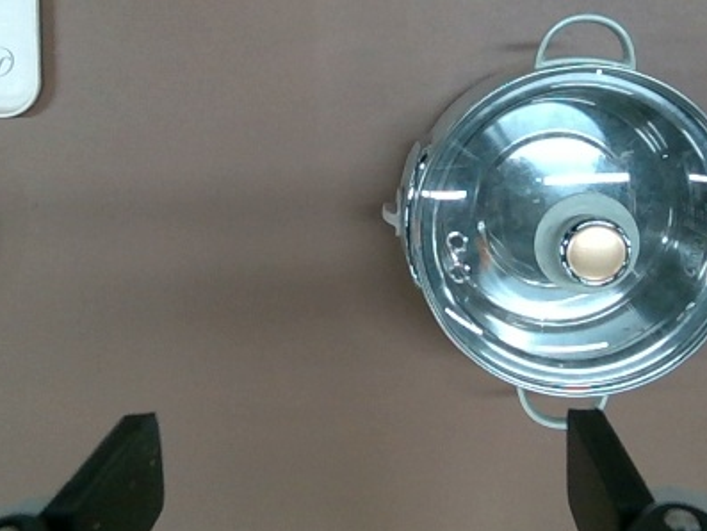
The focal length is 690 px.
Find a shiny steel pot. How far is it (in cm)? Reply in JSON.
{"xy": [570, 212], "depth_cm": 45.6}
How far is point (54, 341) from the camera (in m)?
0.65
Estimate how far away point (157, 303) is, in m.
0.65
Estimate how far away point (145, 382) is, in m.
0.66
